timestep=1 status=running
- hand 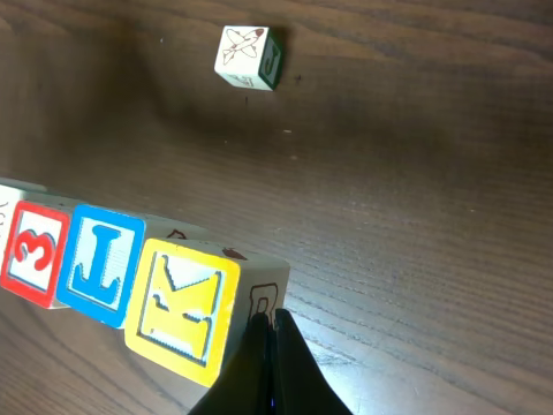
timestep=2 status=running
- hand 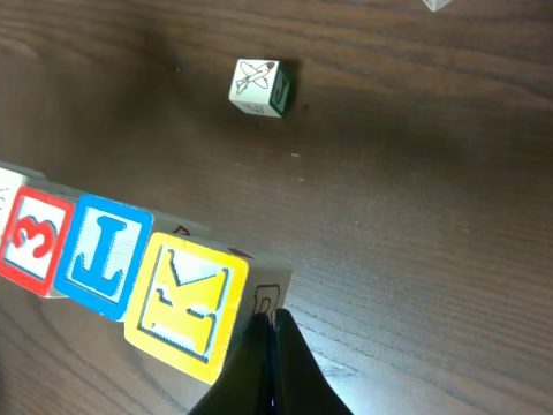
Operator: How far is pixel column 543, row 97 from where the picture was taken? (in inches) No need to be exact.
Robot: Pixel column 543, row 97 lies at roughly 9 inches from the camera.
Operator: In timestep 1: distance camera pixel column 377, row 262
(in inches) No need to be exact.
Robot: From where the picture was taken, pixel column 377, row 262 is about 9 inches away.
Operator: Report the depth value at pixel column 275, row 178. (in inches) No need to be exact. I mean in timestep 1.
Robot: The depth of pixel column 275, row 178 is 9 inches.
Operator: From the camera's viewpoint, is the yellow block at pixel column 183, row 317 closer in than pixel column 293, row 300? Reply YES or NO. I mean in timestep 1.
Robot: YES
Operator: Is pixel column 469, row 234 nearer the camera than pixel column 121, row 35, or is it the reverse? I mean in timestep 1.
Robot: The nearer to the camera, of pixel column 469, row 234 and pixel column 121, row 35, is pixel column 469, row 234.
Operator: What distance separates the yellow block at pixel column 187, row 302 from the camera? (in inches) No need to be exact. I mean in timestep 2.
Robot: The distance between the lens and the yellow block at pixel column 187, row 302 is 3 inches.
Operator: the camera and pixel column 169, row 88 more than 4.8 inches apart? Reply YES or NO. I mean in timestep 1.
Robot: YES
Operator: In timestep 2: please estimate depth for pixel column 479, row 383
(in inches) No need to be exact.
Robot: The camera is separated from pixel column 479, row 383 by 8 inches.
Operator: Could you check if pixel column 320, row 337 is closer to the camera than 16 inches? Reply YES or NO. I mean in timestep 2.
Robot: YES
